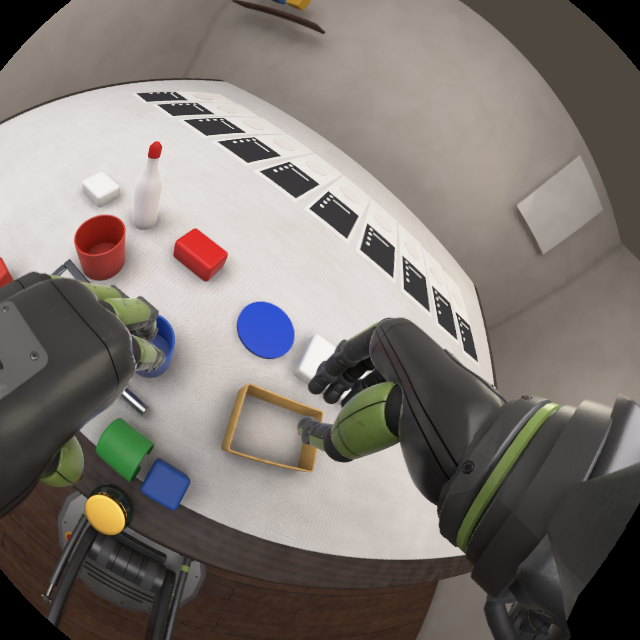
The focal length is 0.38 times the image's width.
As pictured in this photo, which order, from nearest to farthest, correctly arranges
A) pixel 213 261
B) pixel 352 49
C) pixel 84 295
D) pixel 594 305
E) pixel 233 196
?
pixel 84 295
pixel 213 261
pixel 233 196
pixel 352 49
pixel 594 305

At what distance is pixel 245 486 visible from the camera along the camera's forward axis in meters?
0.282

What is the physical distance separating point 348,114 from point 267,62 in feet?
3.210

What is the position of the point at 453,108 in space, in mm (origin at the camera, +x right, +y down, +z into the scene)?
(1071, -1696, 1220)

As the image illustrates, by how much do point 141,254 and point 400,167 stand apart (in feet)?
6.979

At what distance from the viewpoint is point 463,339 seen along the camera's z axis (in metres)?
0.957

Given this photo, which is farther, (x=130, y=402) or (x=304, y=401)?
(x=304, y=401)

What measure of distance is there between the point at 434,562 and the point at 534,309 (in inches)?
109.90

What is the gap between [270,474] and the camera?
0.311 meters

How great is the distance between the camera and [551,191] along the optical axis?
1203 mm

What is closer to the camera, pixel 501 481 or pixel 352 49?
pixel 501 481

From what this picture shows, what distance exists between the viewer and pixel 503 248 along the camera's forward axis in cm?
185.9

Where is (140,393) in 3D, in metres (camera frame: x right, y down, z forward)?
(-0.246, 0.101, 0.261)

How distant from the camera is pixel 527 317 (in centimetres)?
205.5

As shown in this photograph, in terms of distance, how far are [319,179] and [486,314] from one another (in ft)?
8.384

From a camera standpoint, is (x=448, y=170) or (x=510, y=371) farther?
(x=510, y=371)

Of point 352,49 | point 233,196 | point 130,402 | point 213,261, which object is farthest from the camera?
point 352,49

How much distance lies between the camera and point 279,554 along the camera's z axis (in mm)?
248

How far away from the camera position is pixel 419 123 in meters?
1.427

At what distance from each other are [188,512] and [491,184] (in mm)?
2567

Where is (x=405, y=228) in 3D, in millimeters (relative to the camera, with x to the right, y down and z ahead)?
(451, -482, 1172)

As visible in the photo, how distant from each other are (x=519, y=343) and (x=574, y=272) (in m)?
1.084

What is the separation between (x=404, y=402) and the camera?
8.4 cm
